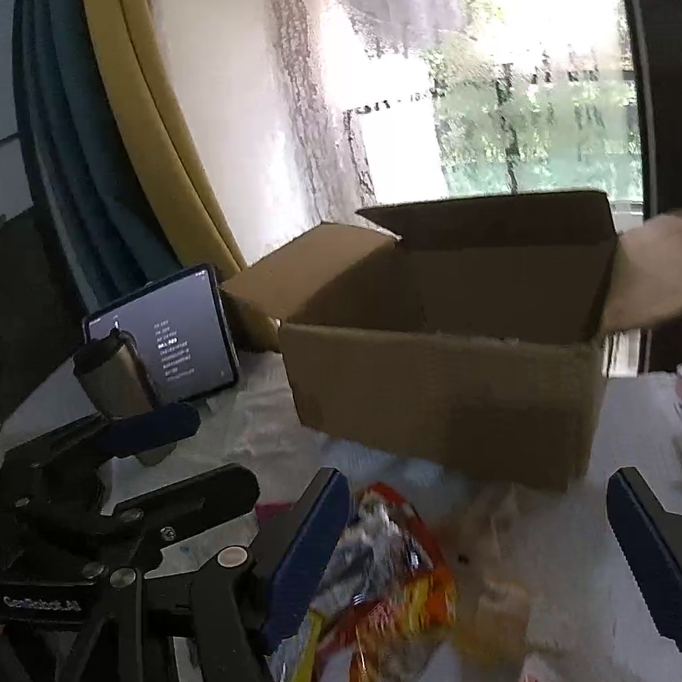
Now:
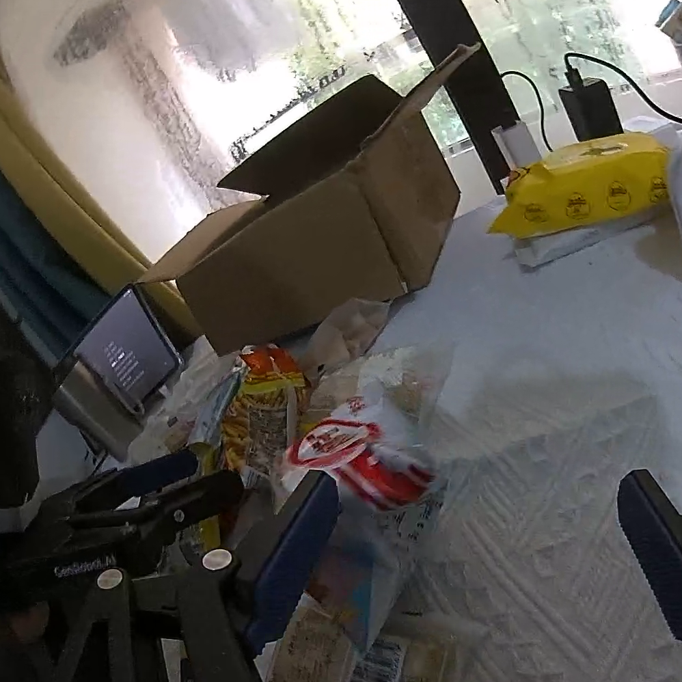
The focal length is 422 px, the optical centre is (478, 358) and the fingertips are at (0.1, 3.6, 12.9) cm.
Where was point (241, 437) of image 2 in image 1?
[375, 644]
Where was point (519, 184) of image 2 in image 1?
out of view
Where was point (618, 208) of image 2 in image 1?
out of view
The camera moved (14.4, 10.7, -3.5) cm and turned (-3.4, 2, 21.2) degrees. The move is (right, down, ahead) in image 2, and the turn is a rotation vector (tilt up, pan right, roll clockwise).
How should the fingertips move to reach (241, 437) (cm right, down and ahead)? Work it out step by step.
In image 1: (375, 644)
Lens distortion: too large to triangulate
Depth by eye ≈ 22.2 cm
Right of the camera ≈ -14.3 cm
Down from the camera ≈ 4.8 cm
Offset = (right, down, depth) − fingertips = (-14.3, 4.8, 22.2) − (0.1, 3.6, 12.9) = (-14.4, 1.2, 9.3) cm
Would the fingertips close on that exact spot? no
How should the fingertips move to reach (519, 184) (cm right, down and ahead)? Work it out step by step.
In image 1: out of view, so can't triangulate
Depth by eye ≈ 27.1 cm
Right of the camera ≈ 2.8 cm
Down from the camera ≈ -11.9 cm
Offset = (right, down, depth) − fingertips = (2.8, -11.9, 27.1) − (0.1, 3.6, 12.9) = (2.7, -15.5, 14.2) cm
Would the fingertips close on that exact spot? no
